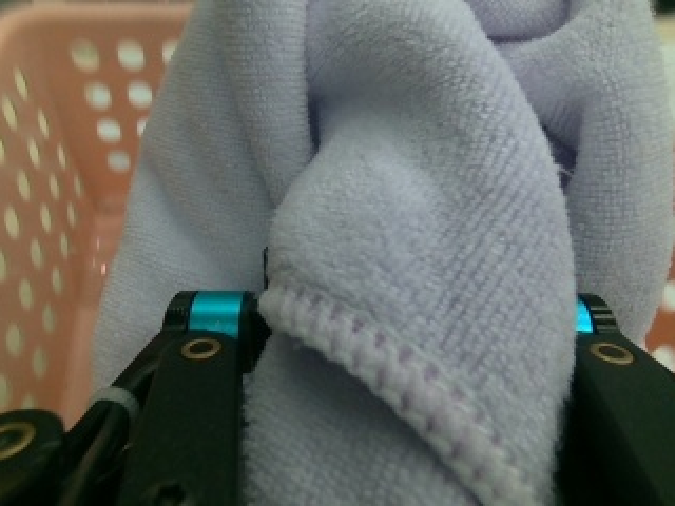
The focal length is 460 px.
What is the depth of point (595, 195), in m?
0.085
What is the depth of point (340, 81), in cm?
8.1
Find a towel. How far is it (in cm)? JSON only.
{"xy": [418, 142], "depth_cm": 7.2}
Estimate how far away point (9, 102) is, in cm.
14.0
